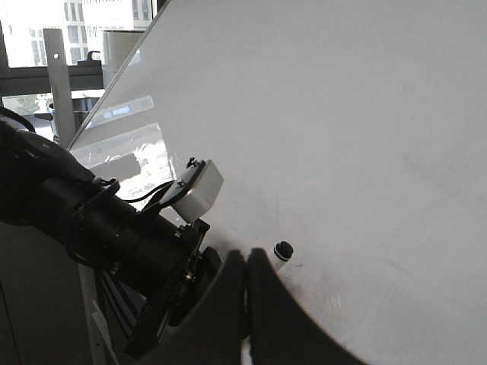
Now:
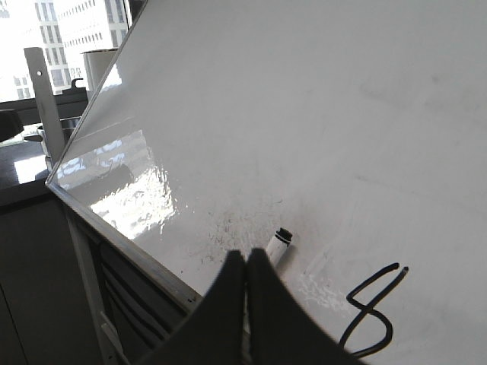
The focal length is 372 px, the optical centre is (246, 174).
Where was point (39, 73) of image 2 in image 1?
[56, 56]
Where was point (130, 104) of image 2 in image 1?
[147, 105]
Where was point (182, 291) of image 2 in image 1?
hidden
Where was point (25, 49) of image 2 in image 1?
[44, 31]
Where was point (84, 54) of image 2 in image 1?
[103, 32]
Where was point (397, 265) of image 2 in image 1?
out of view
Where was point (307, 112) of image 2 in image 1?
[340, 168]
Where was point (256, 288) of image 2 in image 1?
on the gripper
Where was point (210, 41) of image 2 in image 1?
[240, 56]
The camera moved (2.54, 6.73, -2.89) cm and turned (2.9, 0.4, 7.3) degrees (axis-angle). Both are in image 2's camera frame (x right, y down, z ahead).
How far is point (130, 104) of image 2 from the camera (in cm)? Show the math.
Match in image 1: (147, 105)
Lens distortion: small
Without the rotation = (147, 105) rotated by (-2.9, -0.4, -7.3) degrees = (138, 137)
Parallax in y = 137 − 104 = 33 px
Pixels from centre = 137 − 174 = -37 px
Depth = (focal length × move down − pixels from centre × move ahead) / parallax = (372 × 6.73 − (-37) × (-2.89)) / 33 = (2503.56 − 106.93) / 33 = 2396.63 / 33 = 72.6 cm
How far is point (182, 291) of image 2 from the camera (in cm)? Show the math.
Match in image 1: hidden, so can't triangulate
Depth by eye ≈ 41.2 cm
